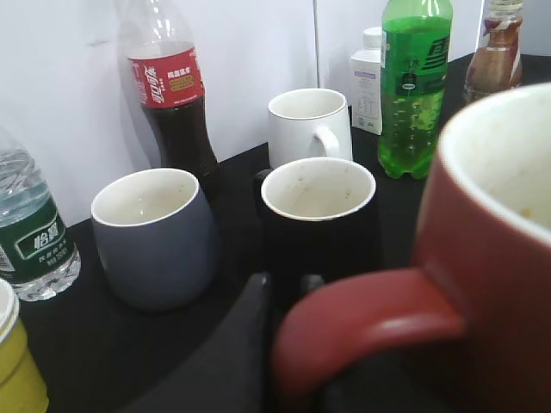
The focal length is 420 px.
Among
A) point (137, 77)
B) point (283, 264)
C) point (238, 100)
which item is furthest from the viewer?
point (238, 100)

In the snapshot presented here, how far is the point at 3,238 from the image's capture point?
0.997 feet

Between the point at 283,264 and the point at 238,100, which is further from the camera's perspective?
the point at 238,100

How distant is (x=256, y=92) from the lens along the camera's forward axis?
1.647ft

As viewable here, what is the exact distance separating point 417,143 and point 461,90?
0.238m

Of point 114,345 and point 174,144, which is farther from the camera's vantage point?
point 174,144

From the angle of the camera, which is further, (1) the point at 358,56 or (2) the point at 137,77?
(1) the point at 358,56

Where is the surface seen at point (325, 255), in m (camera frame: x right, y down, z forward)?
(0.031, 0.040, 0.267)

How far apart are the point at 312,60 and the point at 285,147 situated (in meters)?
0.186

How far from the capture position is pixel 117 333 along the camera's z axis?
0.994ft

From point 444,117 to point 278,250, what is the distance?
35.2 cm

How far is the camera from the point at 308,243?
0.265 metres

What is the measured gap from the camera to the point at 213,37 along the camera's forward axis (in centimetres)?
44.3

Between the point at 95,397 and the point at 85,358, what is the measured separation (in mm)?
34

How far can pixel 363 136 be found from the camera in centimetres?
52.3

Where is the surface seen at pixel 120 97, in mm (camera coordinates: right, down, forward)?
(-151, -92, 414)

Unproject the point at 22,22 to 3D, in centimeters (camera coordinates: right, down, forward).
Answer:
(-20.4, -13.7, 34.4)

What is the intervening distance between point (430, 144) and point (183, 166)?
24.2cm

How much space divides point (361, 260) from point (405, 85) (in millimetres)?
183

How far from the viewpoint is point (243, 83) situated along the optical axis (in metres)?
0.487

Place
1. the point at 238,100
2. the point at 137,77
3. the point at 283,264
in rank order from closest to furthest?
the point at 283,264 < the point at 137,77 < the point at 238,100

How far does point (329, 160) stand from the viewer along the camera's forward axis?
319 millimetres

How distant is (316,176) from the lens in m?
0.324
